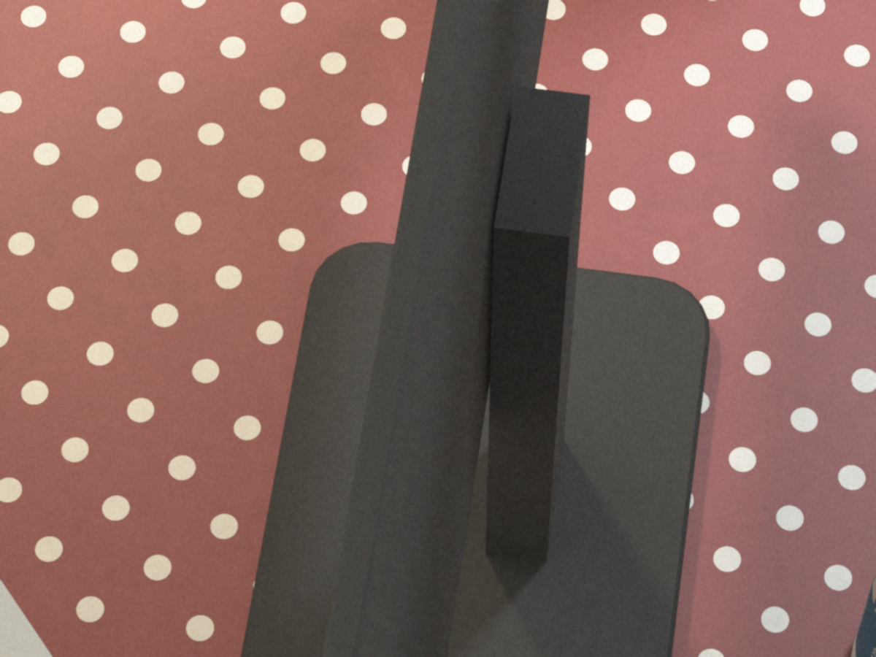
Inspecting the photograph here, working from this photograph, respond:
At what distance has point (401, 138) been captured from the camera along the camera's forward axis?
1366 mm

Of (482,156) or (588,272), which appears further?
(588,272)

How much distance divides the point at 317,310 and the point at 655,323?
14.2 cm

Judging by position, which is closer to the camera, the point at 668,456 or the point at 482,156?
the point at 482,156

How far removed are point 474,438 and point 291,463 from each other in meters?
0.201

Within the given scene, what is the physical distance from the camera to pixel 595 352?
1.307 metres

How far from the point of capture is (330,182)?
1.356 metres

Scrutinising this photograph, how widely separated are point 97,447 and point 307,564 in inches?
4.17

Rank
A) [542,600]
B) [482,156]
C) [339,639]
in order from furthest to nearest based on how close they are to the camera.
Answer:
[542,600] > [482,156] > [339,639]

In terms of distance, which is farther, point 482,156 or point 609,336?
point 609,336

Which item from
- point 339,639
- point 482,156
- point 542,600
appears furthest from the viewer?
point 542,600

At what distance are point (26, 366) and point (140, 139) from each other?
0.119 m

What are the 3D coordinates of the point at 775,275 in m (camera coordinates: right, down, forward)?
(0.144, -0.023, 1.335)

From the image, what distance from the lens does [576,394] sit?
4.257 ft

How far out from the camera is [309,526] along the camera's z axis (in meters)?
1.270

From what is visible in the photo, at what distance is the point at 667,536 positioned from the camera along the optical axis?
1.268 metres

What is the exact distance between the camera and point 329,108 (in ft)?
4.507

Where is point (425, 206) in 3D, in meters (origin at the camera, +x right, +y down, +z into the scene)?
(-0.003, -0.030, 0.773)

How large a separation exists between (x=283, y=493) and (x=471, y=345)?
0.924 ft

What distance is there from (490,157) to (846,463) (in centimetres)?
36.2

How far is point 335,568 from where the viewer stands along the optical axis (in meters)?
1.262

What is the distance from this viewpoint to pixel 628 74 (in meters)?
1.381

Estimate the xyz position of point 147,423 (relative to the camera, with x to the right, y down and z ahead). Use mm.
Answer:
(-121, 39, 1303)
